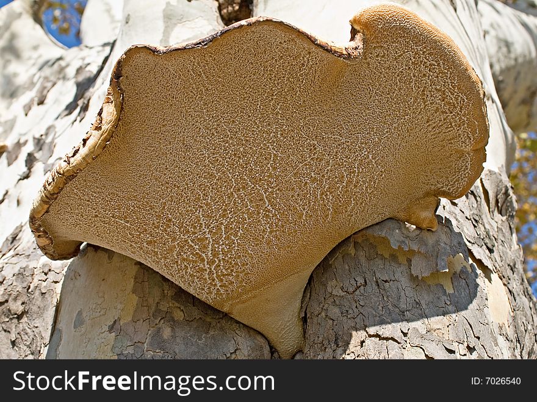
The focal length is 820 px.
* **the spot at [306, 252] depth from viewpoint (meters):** 0.563
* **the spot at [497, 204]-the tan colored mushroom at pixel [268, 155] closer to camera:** tan colored mushroom at pixel [268, 155]
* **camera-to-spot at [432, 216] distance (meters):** 0.565
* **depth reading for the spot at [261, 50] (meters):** 0.480
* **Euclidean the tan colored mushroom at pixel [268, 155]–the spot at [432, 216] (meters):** 0.128
